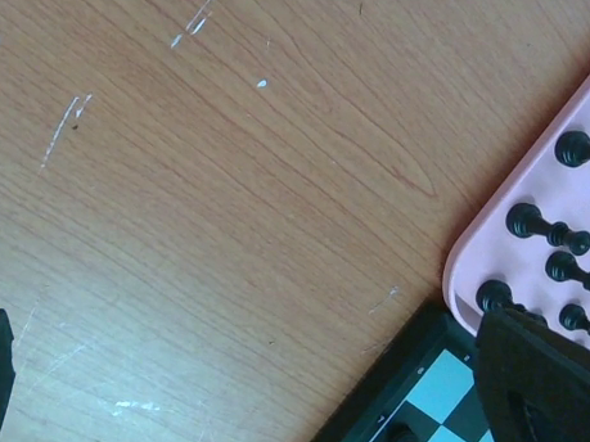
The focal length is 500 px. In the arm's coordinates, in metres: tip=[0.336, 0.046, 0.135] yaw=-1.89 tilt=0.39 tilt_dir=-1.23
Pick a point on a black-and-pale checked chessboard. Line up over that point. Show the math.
Black-and-pale checked chessboard: pixel (418, 386)
Going straight down, the gripper lands at: (154, 189)
Error right in the image: about 0.127 m
Error up in the image: about -0.110 m
Image right, in the arm's axes = (cos(yaw), sin(yaw)) = (cos(-1.89), sin(-1.89)) = (-0.314, -0.949)
Image up, in the arm's axes = (-sin(yaw), cos(yaw)) = (0.949, -0.314)
Move = error right * image right + error up * image up = 0.127 * (-0.314, -0.949) + (-0.110) * (0.949, -0.314) = (-0.144, -0.086) m
New position = tip + move = (0.336, 0.046) + (-0.144, -0.086) = (0.192, -0.040) m
Length of the move = sqrt((-0.144)^2 + (-0.086)^2) = 0.168 m
Lined up before moving (within 0.02 m)? 0.168 >= 0.02, so no
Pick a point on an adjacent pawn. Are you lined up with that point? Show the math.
Adjacent pawn: pixel (523, 219)
Going straight down, the gripper lands at: (154, 189)
Error right in the image: about 0.186 m
Error up in the image: about -0.028 m
Image right, in the arm's axes = (cos(yaw), sin(yaw)) = (cos(-1.89), sin(-1.89)) = (-0.314, -0.949)
Image up, in the arm's axes = (-sin(yaw), cos(yaw)) = (0.949, -0.314)
Move = error right * image right + error up * image up = 0.186 * (-0.314, -0.949) + (-0.028) * (0.949, -0.314) = (-0.085, -0.168) m
New position = tip + move = (0.336, 0.046) + (-0.085, -0.168) = (0.251, -0.122) m
Length of the move = sqrt((-0.085)^2 + (-0.168)^2) = 0.188 m
Lined up (within 0.02 m)? 0.188 >= 0.02, so no
